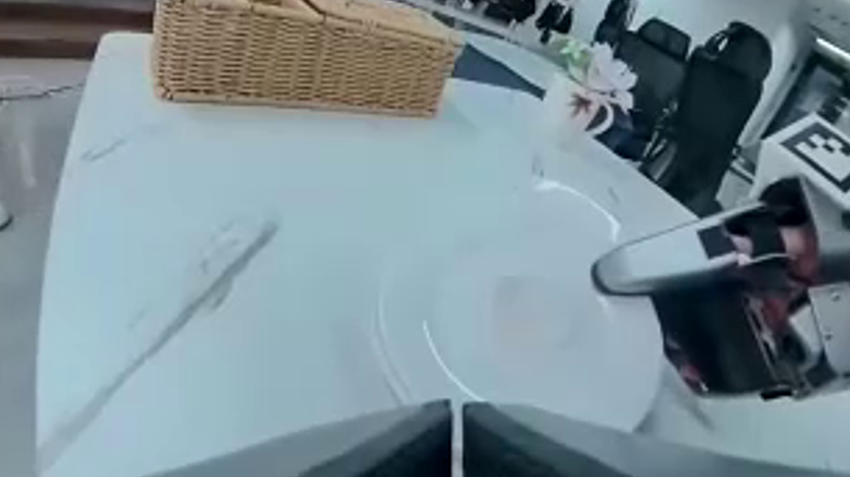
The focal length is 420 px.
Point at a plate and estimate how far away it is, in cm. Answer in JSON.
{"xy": [464, 338], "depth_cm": 21.4}
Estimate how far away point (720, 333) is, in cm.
20.2
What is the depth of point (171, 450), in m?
0.122
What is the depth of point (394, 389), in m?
0.178
